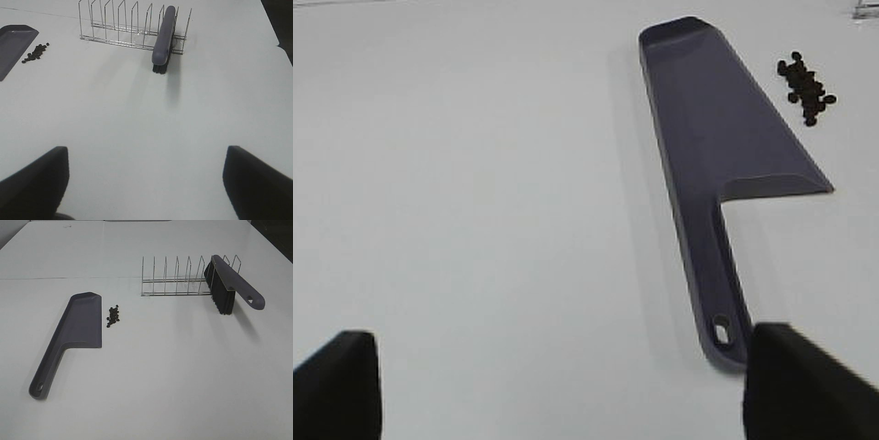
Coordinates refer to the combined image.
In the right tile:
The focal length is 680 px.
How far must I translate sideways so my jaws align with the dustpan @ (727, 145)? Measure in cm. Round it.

Right by 13 cm

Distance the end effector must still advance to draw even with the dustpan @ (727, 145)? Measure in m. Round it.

~0.38 m

